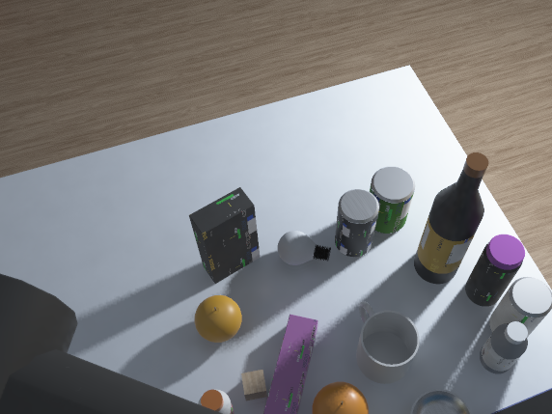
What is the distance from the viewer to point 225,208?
0.95 meters

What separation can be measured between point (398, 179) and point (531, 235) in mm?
924

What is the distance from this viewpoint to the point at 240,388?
97.9 centimetres

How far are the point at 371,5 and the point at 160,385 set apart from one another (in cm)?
176.1

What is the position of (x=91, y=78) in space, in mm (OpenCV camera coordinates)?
(-613, -427, 2156)

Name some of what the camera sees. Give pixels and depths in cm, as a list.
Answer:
- cube [254,385]: 94.7 cm
- jar [495,269]: 92.7 cm
- bottle [452,224]: 90.2 cm

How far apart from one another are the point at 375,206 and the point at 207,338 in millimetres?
336

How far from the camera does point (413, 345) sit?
95.4 centimetres

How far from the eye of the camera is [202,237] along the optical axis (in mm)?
947

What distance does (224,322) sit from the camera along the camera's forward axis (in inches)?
38.23

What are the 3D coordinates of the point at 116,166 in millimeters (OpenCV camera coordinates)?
(-299, -76, 1212)

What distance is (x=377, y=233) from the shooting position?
3.666 feet

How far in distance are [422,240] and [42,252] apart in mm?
647

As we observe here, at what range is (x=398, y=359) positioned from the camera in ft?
3.25

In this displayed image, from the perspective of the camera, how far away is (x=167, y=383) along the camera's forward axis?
0.99m
